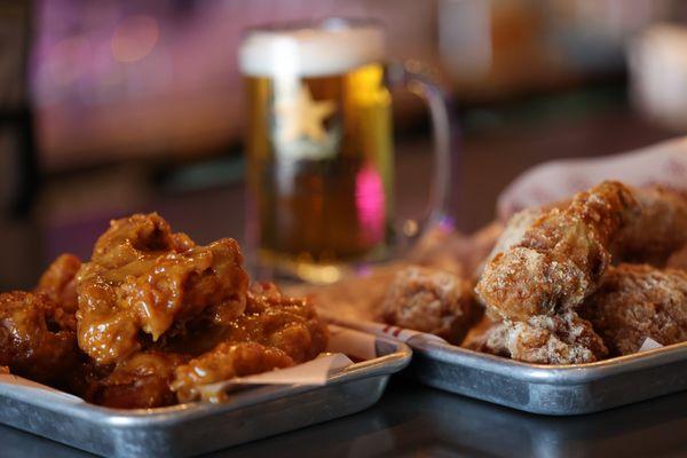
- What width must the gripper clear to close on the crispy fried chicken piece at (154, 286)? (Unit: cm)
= 5.0
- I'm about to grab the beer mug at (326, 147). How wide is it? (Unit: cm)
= 11.1
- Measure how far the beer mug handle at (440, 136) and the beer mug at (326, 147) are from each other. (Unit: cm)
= 9.3
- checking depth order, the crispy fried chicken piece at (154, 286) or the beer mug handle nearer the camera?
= crispy fried chicken piece
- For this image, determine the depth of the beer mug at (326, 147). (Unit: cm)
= 104.0
